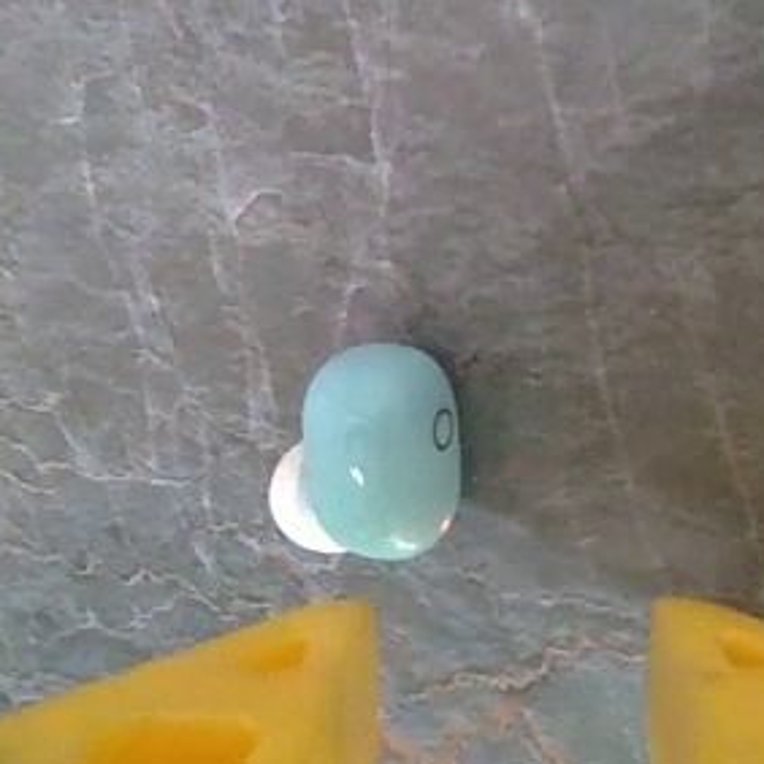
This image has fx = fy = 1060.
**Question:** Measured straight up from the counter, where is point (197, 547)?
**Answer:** 0 millimeters

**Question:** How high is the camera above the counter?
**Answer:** 85 millimeters

